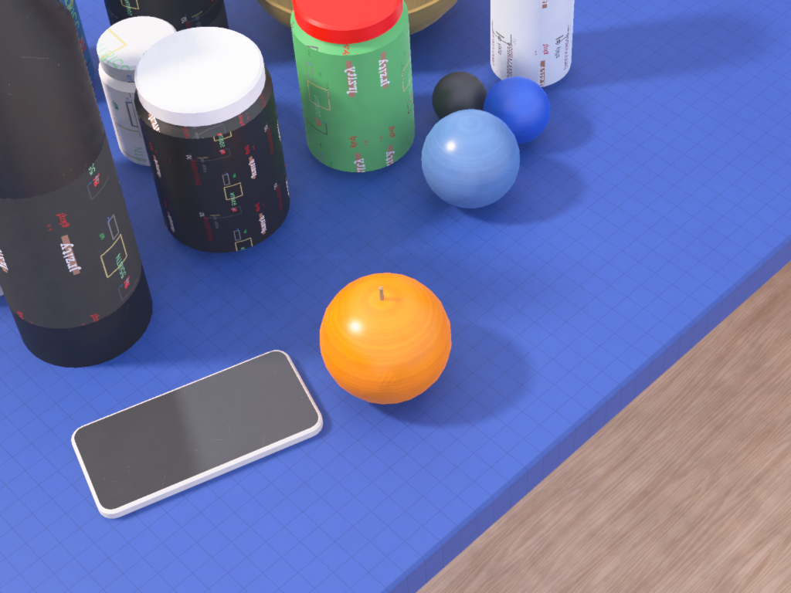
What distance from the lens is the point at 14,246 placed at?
0.842 metres

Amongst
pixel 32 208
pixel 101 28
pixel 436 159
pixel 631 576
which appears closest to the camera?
pixel 32 208

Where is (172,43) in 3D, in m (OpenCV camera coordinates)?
(-0.142, -0.161, 0.925)

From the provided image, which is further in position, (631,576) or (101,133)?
(631,576)

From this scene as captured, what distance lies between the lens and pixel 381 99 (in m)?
0.974

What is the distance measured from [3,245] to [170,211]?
14.6 centimetres

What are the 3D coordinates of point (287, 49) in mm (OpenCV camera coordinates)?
(-83, -191, 1119)

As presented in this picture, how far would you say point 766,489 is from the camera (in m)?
1.879

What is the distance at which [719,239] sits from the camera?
96.9 centimetres

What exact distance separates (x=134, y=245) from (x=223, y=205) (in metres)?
0.069

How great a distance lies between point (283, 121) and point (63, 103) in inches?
11.91

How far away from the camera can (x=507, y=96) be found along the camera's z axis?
100.5 cm

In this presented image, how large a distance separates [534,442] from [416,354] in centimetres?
9.2

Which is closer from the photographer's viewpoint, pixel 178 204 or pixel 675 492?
pixel 178 204

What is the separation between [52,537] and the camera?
0.847 metres

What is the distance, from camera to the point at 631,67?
108.5 cm

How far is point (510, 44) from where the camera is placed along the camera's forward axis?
1042mm
